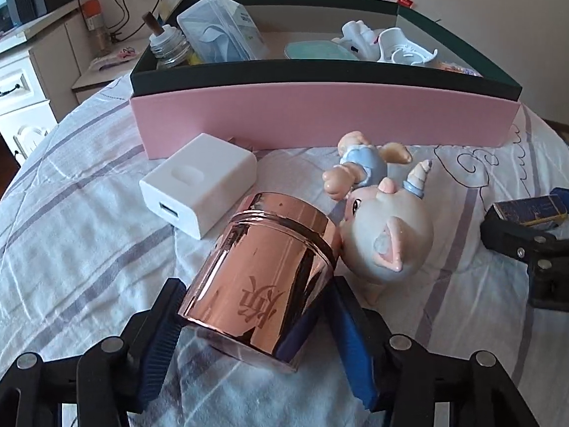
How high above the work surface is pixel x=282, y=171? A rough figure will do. It's 0 cm up.
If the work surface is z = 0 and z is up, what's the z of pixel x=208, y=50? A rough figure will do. It's 5 cm up.
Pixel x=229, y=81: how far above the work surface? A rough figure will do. Its height is 5 cm.
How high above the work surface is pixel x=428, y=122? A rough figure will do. It's 2 cm up.
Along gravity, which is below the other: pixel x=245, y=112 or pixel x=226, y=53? It's pixel x=245, y=112.
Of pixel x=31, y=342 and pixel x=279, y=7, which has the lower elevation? Pixel x=31, y=342 is lower.
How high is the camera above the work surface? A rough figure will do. The camera is at 12 cm.
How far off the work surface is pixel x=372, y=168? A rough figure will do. Its height is 3 cm.
